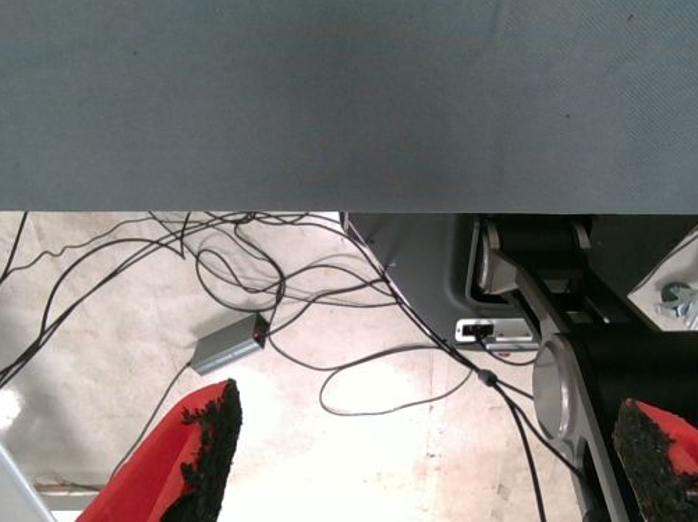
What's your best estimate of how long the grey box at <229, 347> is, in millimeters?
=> 231 mm or so.
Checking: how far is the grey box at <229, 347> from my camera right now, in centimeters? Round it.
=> I'd estimate 139 cm.
